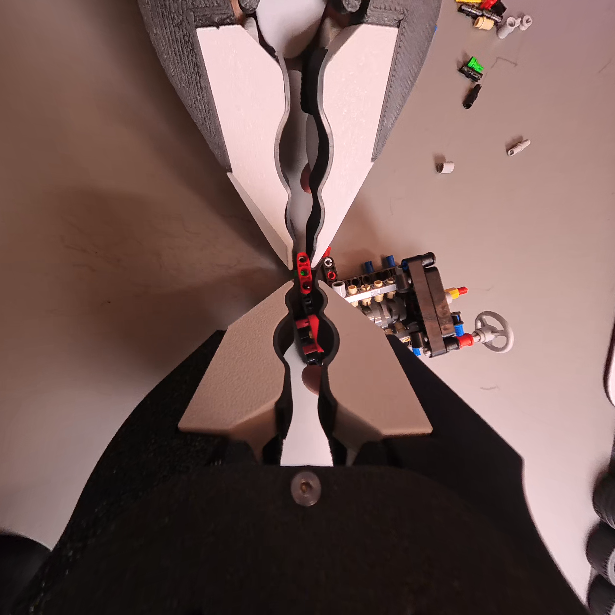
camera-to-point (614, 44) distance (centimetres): 20
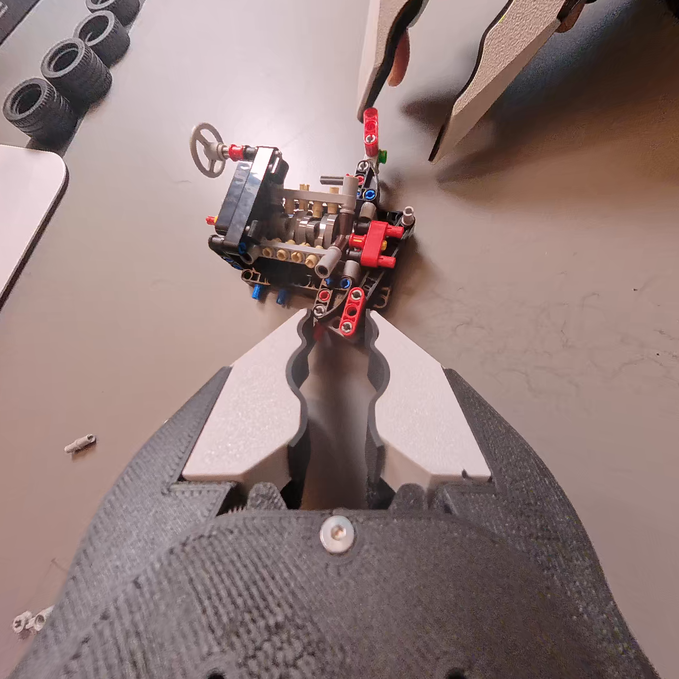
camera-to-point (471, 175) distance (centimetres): 17
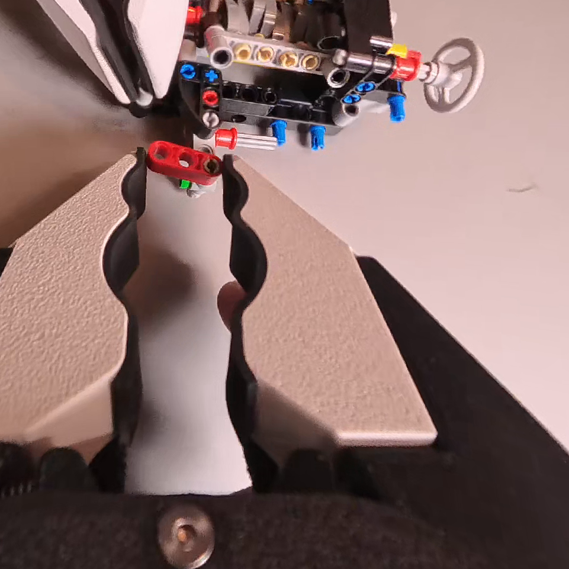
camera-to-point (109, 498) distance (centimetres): 5
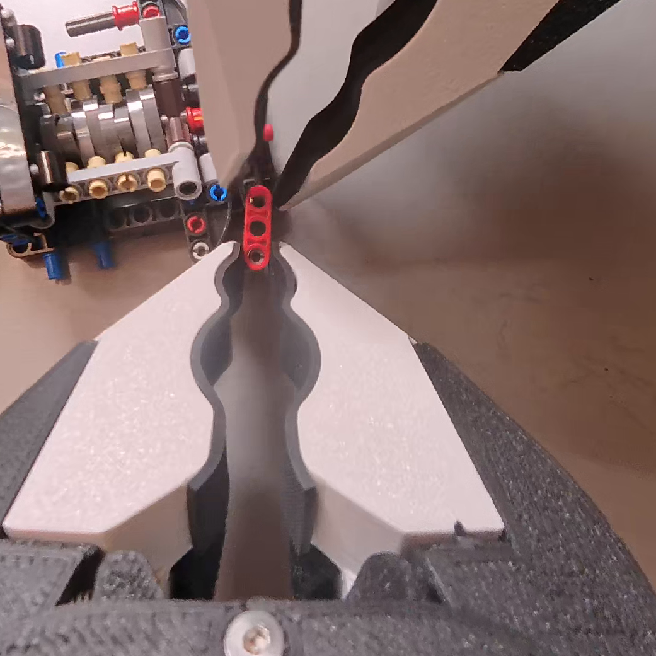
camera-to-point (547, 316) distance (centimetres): 19
